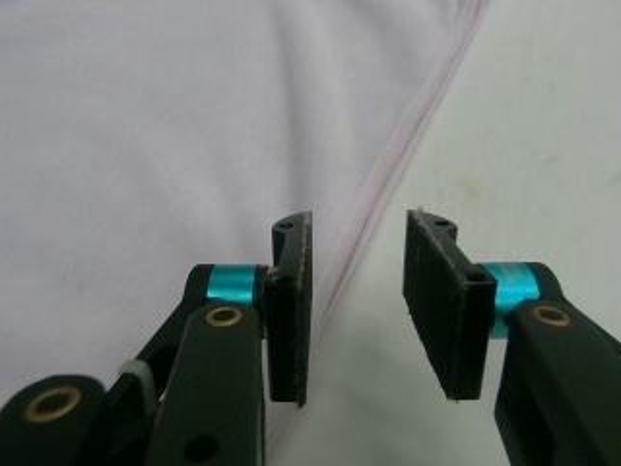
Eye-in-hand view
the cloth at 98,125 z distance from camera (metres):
0.206
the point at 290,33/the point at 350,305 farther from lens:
point at 290,33
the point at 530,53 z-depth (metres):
0.205
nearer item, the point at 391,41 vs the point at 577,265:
point at 577,265
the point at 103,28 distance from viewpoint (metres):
0.264
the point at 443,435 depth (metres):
0.111
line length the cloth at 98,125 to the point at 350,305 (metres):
0.156
